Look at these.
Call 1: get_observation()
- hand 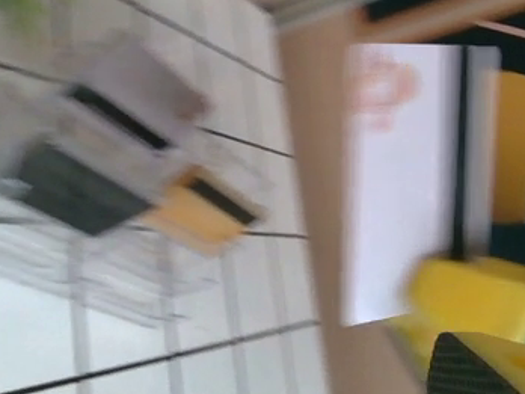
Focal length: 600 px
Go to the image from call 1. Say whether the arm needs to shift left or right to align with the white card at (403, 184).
right
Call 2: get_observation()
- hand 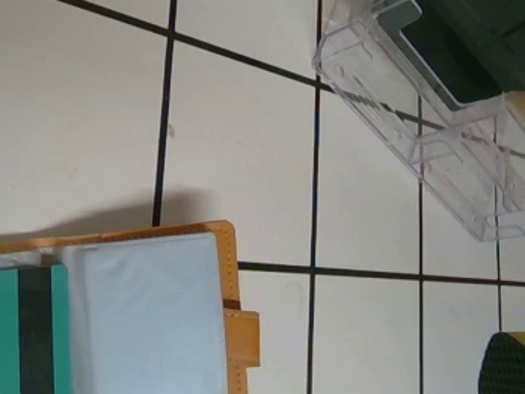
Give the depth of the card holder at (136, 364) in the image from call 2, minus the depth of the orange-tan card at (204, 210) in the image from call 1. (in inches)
-7 in
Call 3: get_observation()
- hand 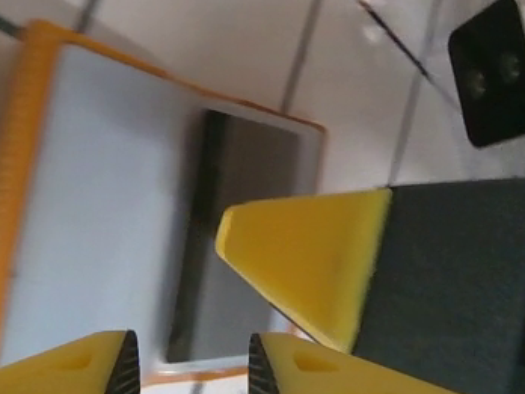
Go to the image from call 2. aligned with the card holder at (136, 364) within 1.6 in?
no
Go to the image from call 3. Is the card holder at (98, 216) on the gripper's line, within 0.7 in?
no
